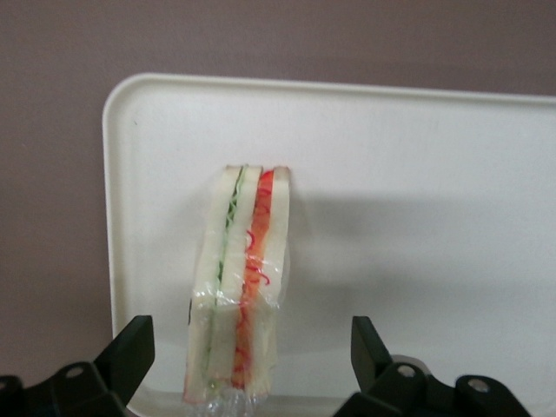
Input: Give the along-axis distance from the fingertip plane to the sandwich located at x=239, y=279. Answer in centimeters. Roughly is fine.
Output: 2 centimeters
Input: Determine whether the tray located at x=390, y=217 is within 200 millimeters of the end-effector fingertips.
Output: Yes
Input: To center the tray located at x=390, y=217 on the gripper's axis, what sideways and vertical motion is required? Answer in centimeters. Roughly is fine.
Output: 9 centimeters to the right, then 3 centimeters up
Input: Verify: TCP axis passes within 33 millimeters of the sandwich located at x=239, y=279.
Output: Yes
